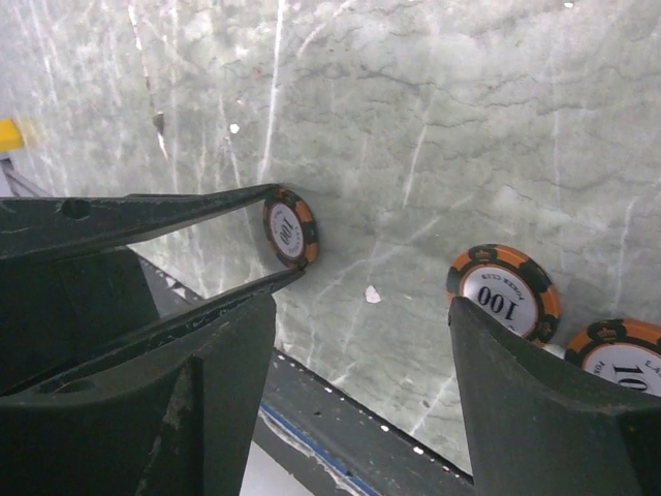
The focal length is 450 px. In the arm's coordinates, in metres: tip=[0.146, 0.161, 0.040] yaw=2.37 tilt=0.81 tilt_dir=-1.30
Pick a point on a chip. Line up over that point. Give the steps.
Chip: pixel (623, 350)
Where the gripper would land: (419, 265)
Offset right in the image ≈ 0.074 m
Offset up in the image ≈ 0.002 m
Image right, in the arm's axes = (cos(yaw), sin(yaw)) = (cos(2.37), sin(2.37)) = (-0.717, 0.697)
Image up, in the arm's axes = (-sin(yaw), cos(yaw)) = (-0.697, -0.717)
Move = offset right × image right + offset up × image up = 0.074 × (-0.717, 0.697) + 0.002 × (-0.697, -0.717) = (-0.054, 0.050) m
Goal = tip + move = (0.146, 0.161) + (-0.054, 0.050) = (0.092, 0.211) m
Distance to move = √((-0.054)² + 0.050²) = 0.074 m
Lined up to begin with (within 0.02 m)? 0.074 ≥ 0.02, so no
